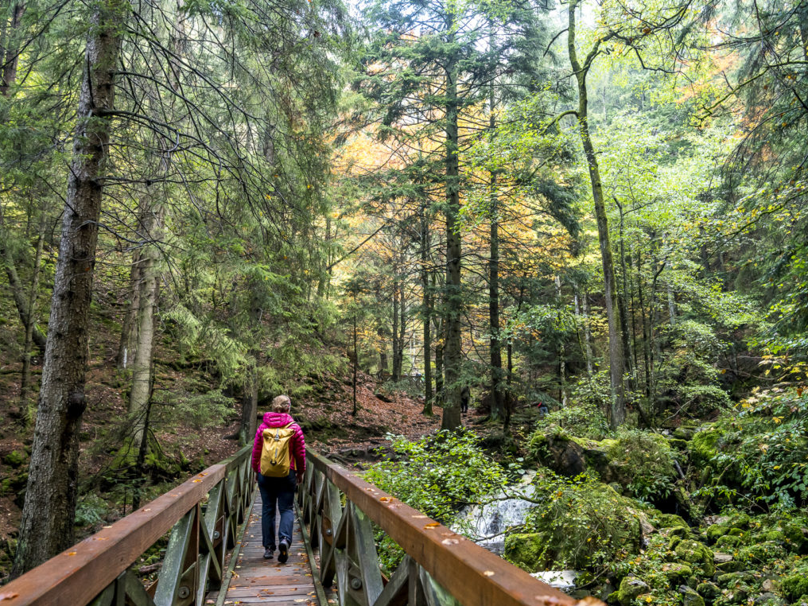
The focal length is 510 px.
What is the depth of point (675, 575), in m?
6.33
